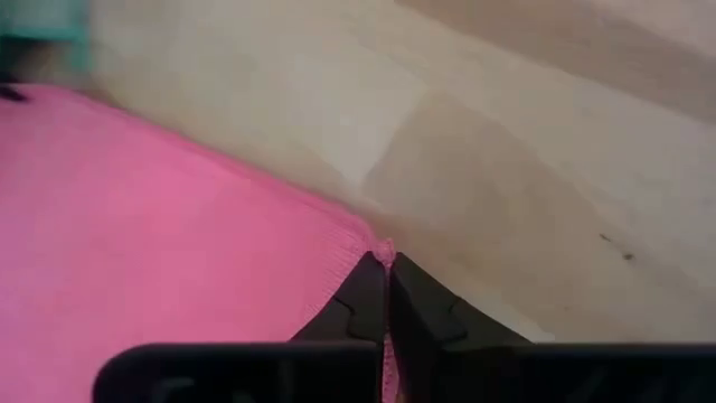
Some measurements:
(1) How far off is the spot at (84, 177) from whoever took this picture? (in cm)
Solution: approximately 18.7 centimeters
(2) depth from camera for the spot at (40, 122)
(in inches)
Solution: approximately 7.8 inches
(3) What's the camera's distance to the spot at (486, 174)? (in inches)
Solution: approximately 5.0 inches
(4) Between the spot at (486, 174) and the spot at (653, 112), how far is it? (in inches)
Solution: approximately 2.0 inches
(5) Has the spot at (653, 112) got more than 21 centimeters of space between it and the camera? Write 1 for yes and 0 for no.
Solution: 0
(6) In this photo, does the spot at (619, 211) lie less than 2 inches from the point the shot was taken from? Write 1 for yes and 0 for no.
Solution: 0
